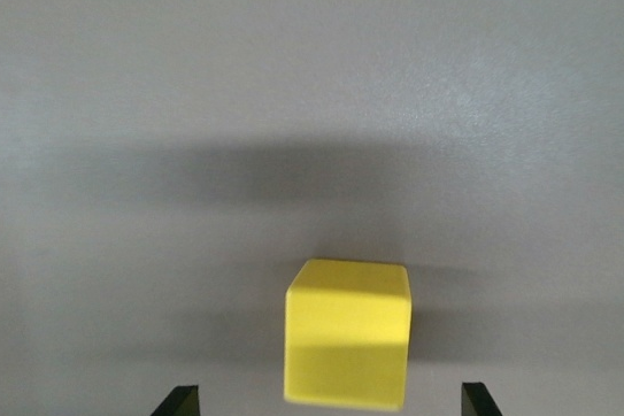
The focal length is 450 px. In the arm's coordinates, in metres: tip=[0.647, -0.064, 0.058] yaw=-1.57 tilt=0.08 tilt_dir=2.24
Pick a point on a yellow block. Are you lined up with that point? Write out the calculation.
Yellow block: pixel (348, 308)
Spot straight below the gripper: (336, 370)
Error right in the image ~ 0.005 m
Error up in the image ~ 0.026 m
Image right, in the arm's axes = (cos(yaw), sin(yaw)) = (cos(-1.57), sin(-1.57)) = (0.001, -1.000)
Image up, in the arm's axes = (-sin(yaw), cos(yaw)) = (1.000, 0.001)
Move = error right * image right + error up * image up = 0.005 * (0.001, -1.000) + 0.026 * (1.000, 0.001) = (0.026, -0.005) m
New position = tip + move = (0.647, -0.064) + (0.026, -0.005) = (0.673, -0.069) m
Distance to move = sqrt(0.026**2 + (-0.005)**2) = 0.026 m
Lined up (within 0.02 m)? 0.026 >= 0.02, so no
